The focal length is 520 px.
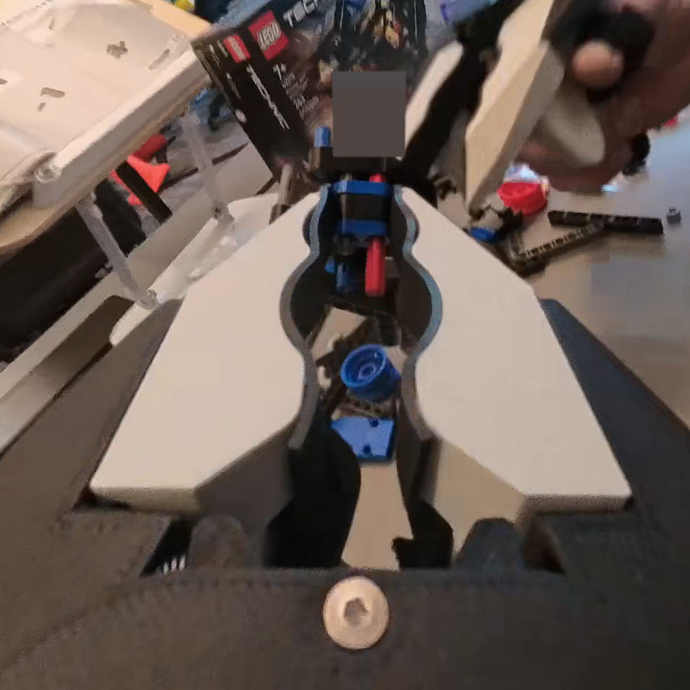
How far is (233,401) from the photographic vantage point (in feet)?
0.256

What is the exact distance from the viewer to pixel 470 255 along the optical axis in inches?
4.07

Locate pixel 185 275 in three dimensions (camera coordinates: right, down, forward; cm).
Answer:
(-16.6, -8.2, 55.1)

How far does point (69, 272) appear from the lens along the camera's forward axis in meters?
1.424

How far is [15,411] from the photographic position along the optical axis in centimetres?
55.3

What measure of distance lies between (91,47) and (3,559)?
0.508 meters

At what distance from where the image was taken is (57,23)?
1.430 ft

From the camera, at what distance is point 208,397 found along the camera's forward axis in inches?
3.10

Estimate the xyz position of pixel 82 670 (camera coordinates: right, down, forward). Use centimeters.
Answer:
(-2.3, 2.7, 5.3)

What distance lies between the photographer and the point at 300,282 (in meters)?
0.099

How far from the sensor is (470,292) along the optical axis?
0.094 metres

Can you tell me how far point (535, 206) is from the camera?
35.1cm

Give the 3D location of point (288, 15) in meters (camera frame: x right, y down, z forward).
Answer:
(-0.046, -0.272, 0.385)
